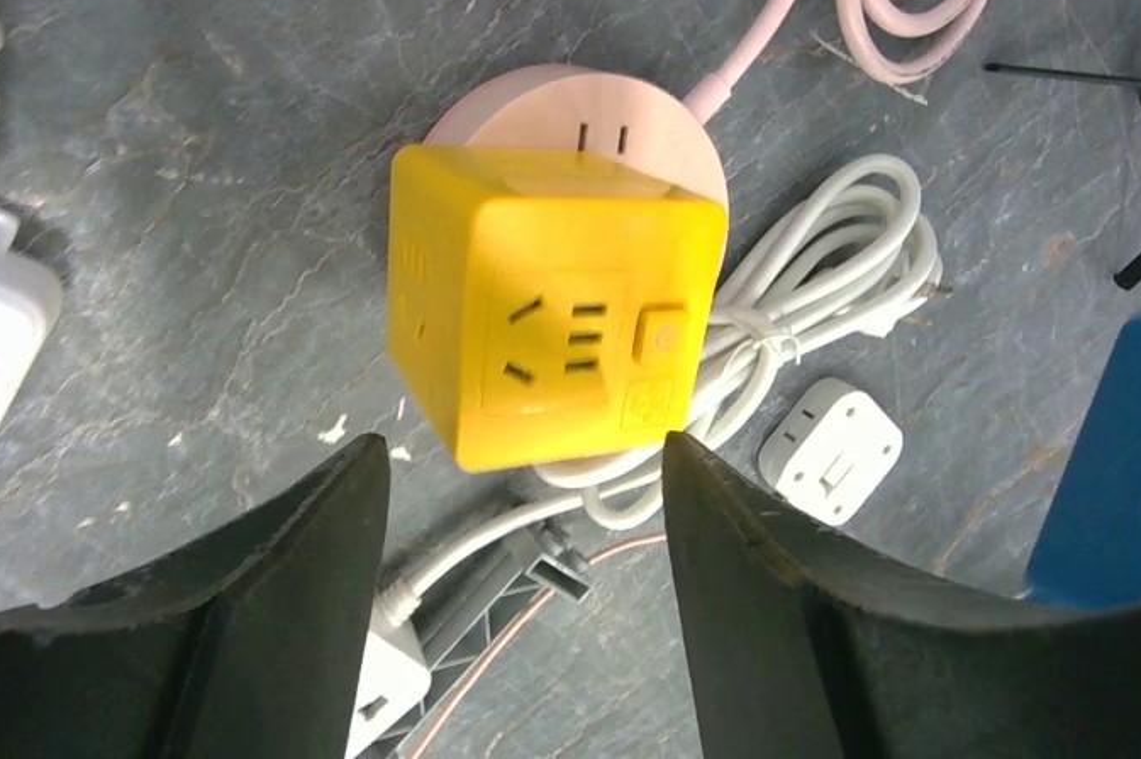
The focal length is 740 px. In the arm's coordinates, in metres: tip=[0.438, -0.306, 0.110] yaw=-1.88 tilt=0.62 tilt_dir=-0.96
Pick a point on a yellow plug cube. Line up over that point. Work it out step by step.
Yellow plug cube: at (558, 251)
Going straight down, the gripper lands at: (510, 431)
Error right in the image ~ 0.010 m
Error up in the image ~ 0.038 m
Image right, in the arm's axes = (cos(yaw), sin(yaw)) = (cos(-1.88), sin(-1.88)) = (-0.304, -0.953)
Image up, in the arm's axes = (-sin(yaw), cos(yaw)) = (0.953, -0.304)
Move = error right * image right + error up * image up = 0.010 * (-0.304, -0.953) + 0.038 * (0.953, -0.304) = (0.033, -0.021) m
New position = tip + move = (0.438, -0.306) + (0.033, -0.021) = (0.471, -0.327) m
Length of the move = sqrt(0.033**2 + (-0.021)**2) = 0.039 m
Lined up before moving (within 0.02 m)? 0.039 >= 0.02, so no
